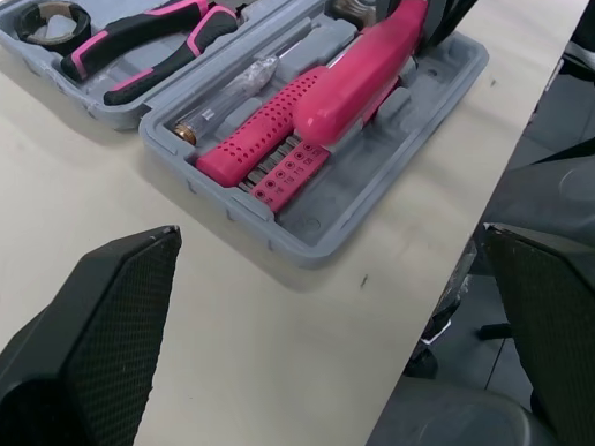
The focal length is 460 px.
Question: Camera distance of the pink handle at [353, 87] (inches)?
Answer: Approximately 6.8in.

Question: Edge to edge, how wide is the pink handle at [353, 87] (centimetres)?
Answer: The pink handle at [353, 87]: about 2.3cm.

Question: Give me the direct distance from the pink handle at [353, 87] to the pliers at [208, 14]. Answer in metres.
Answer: Approximately 0.149m.

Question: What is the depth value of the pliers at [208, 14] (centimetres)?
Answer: Roughly 27.9cm from the viewpoint.

